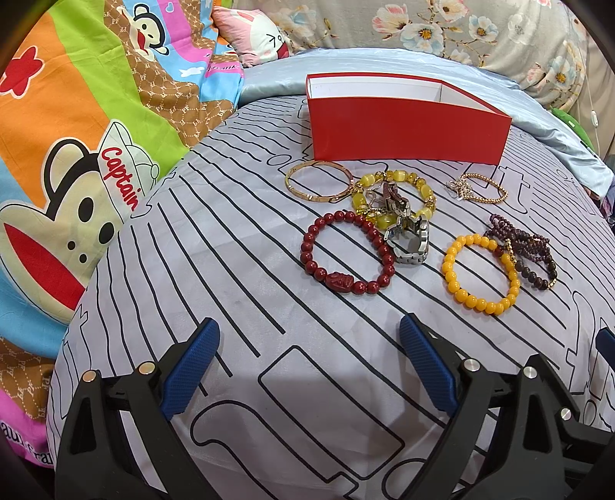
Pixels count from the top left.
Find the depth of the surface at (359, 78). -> Approximately 28.9 cm
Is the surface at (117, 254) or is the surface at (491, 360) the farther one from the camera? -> The surface at (117, 254)
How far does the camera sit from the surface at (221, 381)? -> Approximately 10.5 cm
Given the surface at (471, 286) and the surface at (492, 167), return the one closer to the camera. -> The surface at (471, 286)
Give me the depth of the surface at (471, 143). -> Approximately 18.3 cm
